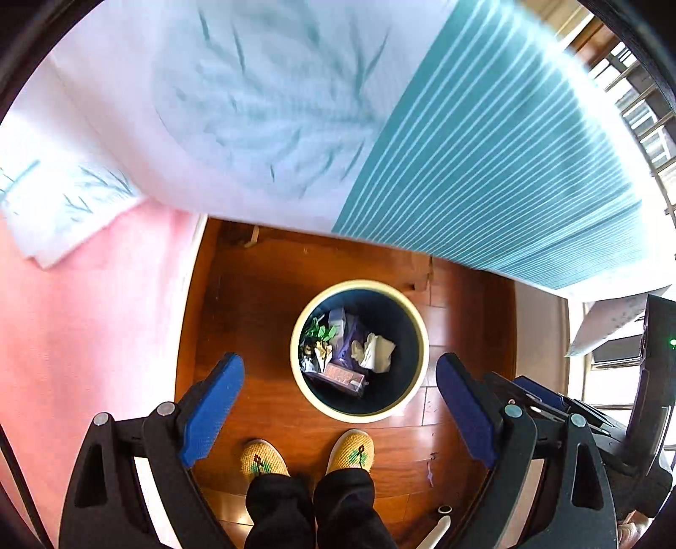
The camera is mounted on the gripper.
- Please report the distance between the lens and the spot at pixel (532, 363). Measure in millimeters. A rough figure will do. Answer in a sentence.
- The distance between the lens and the spot at pixel (532, 363) is 592 mm.
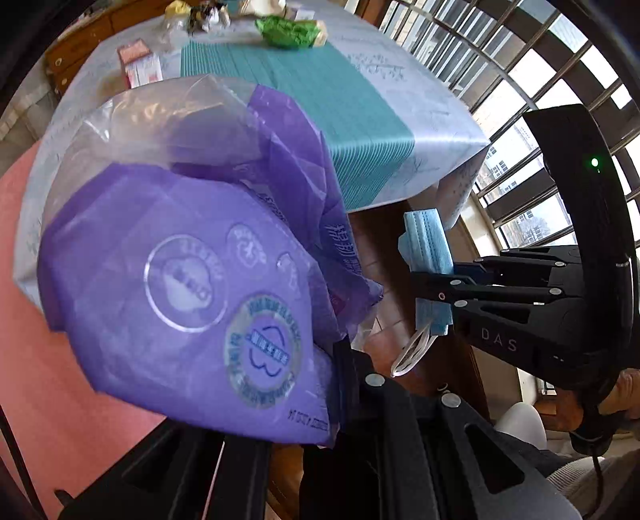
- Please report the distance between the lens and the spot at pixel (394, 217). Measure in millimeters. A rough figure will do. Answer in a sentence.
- The distance between the lens and the spot at pixel (394, 217) is 995 mm.
